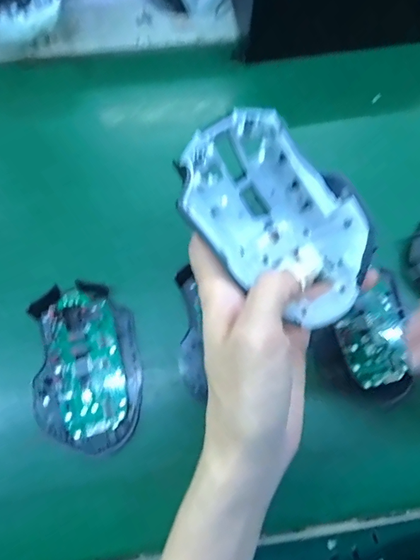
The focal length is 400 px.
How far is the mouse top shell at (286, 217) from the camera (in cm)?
20.8
